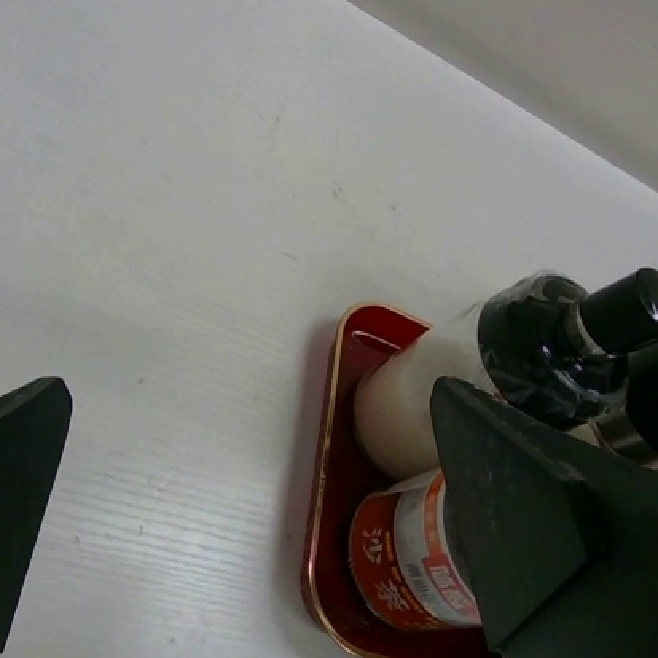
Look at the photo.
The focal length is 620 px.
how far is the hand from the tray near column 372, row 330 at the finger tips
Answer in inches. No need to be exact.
roughly 7 inches

